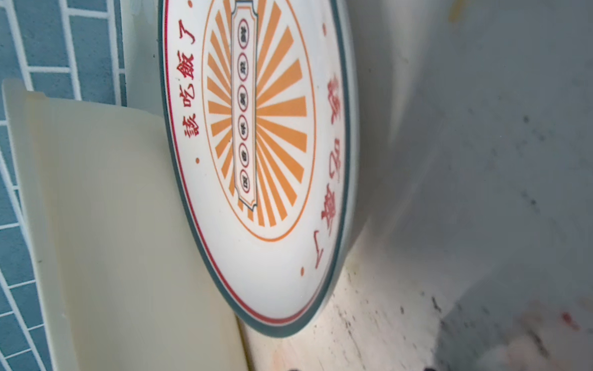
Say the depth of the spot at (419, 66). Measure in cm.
8.4 cm
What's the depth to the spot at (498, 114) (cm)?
6.8 cm
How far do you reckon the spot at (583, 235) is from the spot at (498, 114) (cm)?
2.9 cm
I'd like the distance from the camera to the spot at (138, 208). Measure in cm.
21.7 cm
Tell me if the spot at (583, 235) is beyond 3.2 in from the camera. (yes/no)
No
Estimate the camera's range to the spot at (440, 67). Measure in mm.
79 mm
